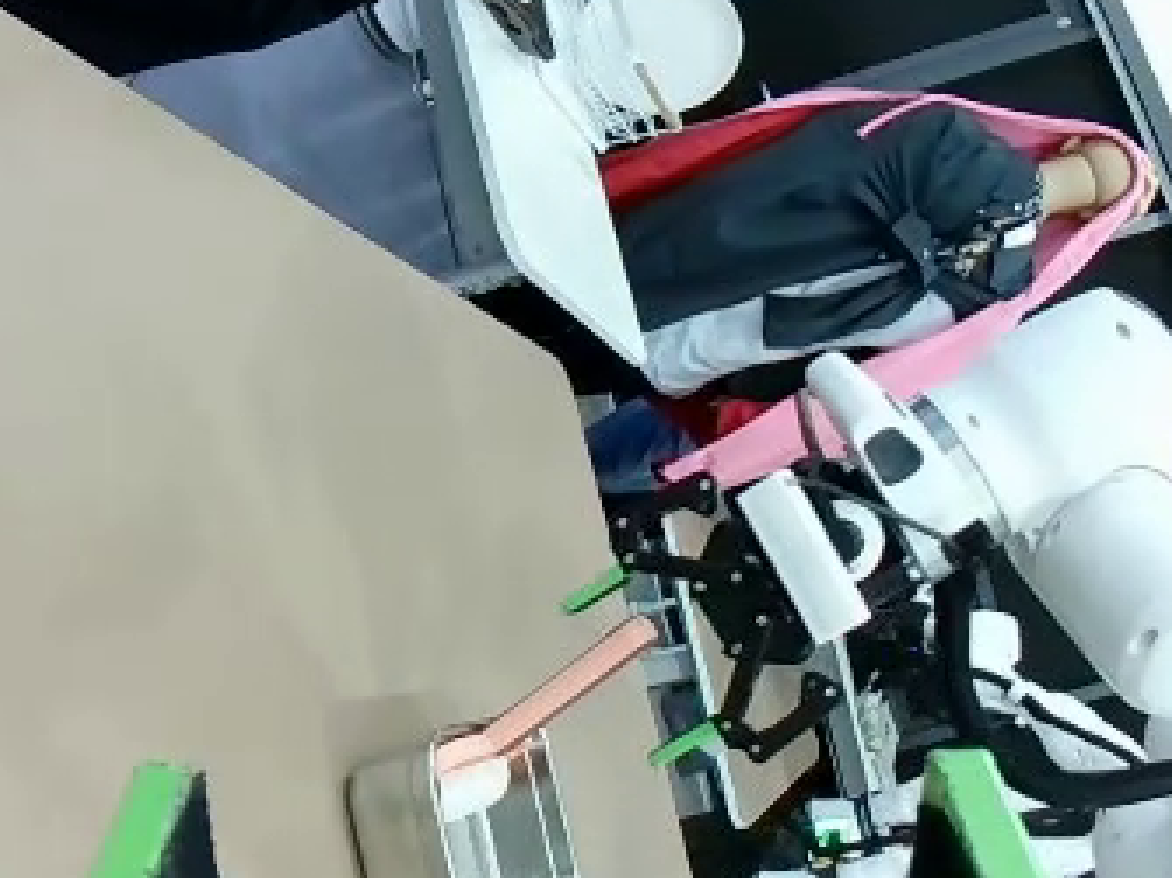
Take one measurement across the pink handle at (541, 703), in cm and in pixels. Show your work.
True span ≈ 13.7 cm
Opposite edges: (438, 773), (655, 626)
Span in pixels = √((655 − 438)² + (773 − 626)²) = 262 px
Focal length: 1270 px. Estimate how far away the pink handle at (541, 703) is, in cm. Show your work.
Depth = focal length × true span / span in pixels = 1270 × 13.7 / 262 = 66.4 cm
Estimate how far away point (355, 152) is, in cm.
303.4
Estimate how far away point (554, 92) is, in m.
1.69
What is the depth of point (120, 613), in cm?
50.0
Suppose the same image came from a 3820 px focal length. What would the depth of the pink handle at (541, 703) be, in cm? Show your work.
Depth = focal length × true span / span in pixels = 3820 × 13.7 / 262 = 199.7 cm
